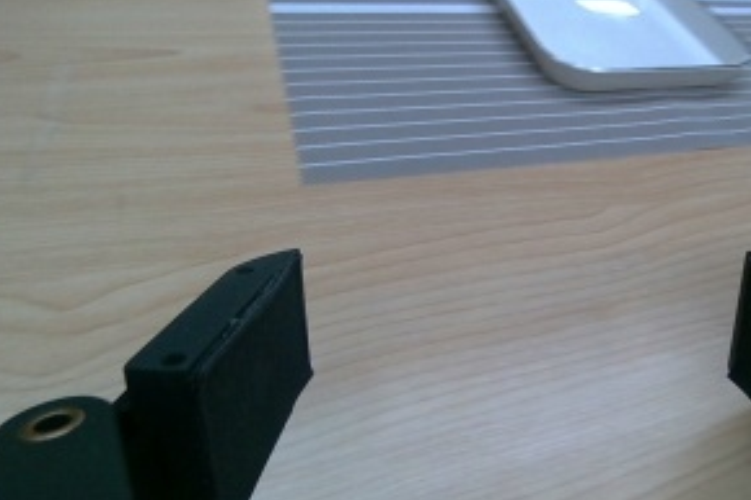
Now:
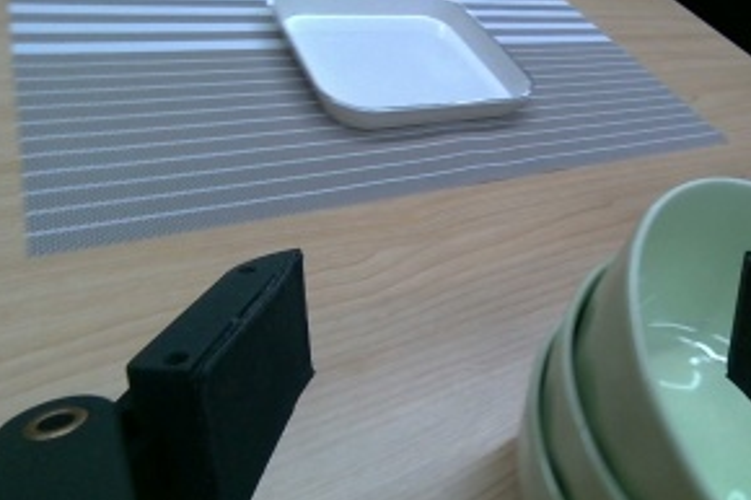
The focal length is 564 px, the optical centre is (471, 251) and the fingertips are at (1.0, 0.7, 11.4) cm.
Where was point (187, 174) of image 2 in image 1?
[426, 123]
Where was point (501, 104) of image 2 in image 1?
[718, 72]
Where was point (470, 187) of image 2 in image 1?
[688, 153]
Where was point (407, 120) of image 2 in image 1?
[623, 84]
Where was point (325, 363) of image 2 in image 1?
[567, 307]
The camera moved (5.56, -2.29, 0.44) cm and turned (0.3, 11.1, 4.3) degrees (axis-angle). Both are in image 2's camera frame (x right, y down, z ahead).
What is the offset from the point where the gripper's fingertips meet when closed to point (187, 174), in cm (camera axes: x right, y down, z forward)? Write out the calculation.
Match in image 1: (426, 123)
Lens distortion: small
With the camera's turn undone = (426, 123) rotated by (-0.3, -11.1, -4.3) degrees = (303, 130)
Disparity in x = 303 - 187 = 116 px
Pixels from centre = 303 - 471 = -168 px
Depth = (focal length · move right - pixels from centre · move ahead) / disparity = (564 · 5.56 - (-168) · 0.44) / 116 = (3135.84 - (-73.92)) / 116 = 3209.76 / 116 = 27.7 cm
Right of the camera = (x - centre x) · depth / focal length = (187 - 471) · 27.7 / 564 = -13.9 cm
Down from the camera = (y - centre y) · depth / focal length = (174 - 251) · 27.7 / 564 = -3.8 cm
Offset = (right, down, depth) - fingertips = (-13.9, -3.8, 27.7) - (1.0, 0.7, 11.4) = (-14.9, -4.5, 16.3) cm
Between the fingers? no
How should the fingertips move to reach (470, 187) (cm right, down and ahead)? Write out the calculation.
Match in image 1: (688, 153)
Lens distortion: small
With the camera's turn undone = (688, 153) rotated by (-0.3, -11.1, -4.3) degrees = (563, 150)
Disparity in x = 563 - 470 = 93 px
Pixels from centre = 563 - 471 = 92 px
Depth = (focal length · move right - pixels from centre · move ahead) / disparity = (564 · 5.56 - 92 · 0.44) / 93 = (3135.84 - 40.48) / 93 = 3095.36 / 93 = 33.3 cm
Right of the camera = (x - centre x) · depth / focal length = (470 - 471) · 33.3 / 564 = -0.1 cm
Down from the camera = (y - centre y) · depth / focal length = (187 - 251) · 33.3 / 564 = -3.8 cm
Offset = (right, down, depth) - fingertips = (-0.1, -3.8, 33.3) - (1.0, 0.7, 11.4) = (-1.1, -4.5, 21.9) cm
Between the fingers? no
